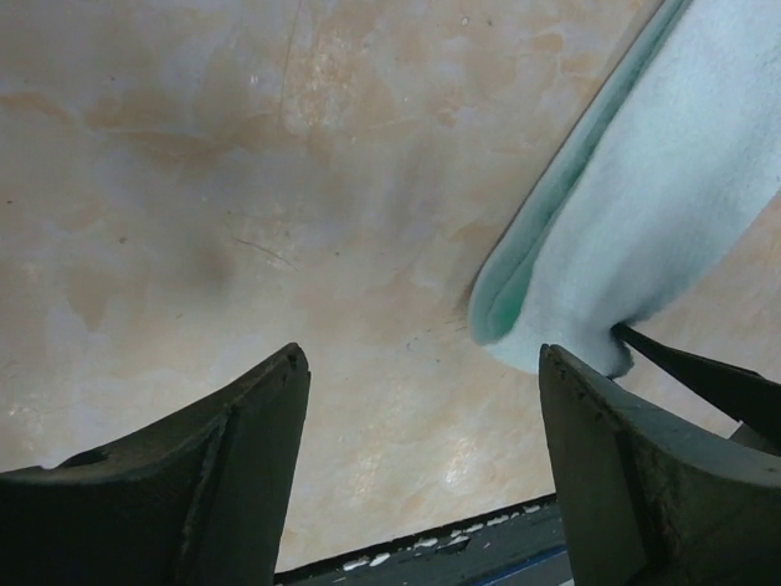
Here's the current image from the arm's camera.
Only counting the approach direction, the towel near (748,61) is forward of the fingertip plane by 14.0 centimetres.
The arm's lateral step to align the jaws with the towel near (748,61) is 13.9 centimetres to the right.
